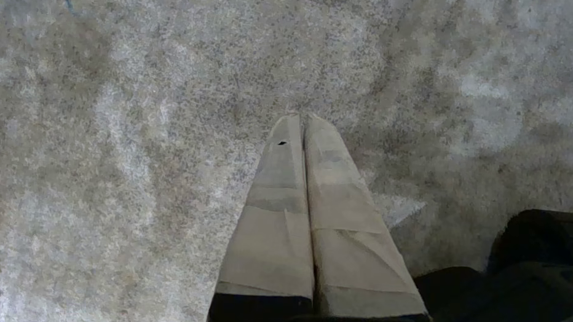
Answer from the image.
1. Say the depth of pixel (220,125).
~48.6 centimeters
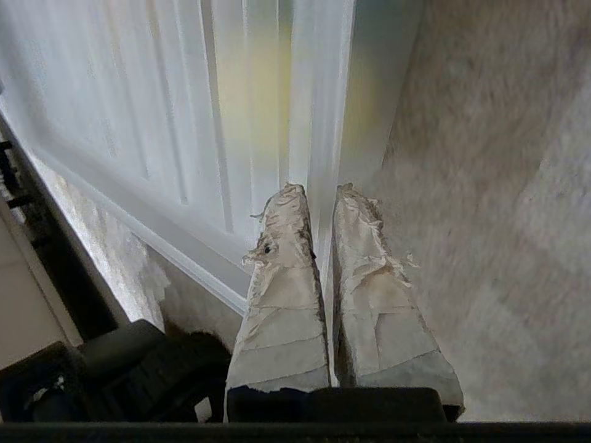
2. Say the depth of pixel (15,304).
~97.5 centimeters
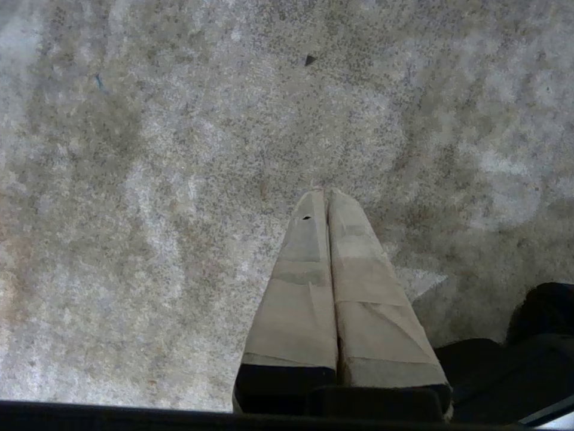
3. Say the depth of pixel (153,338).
~54.0 centimeters
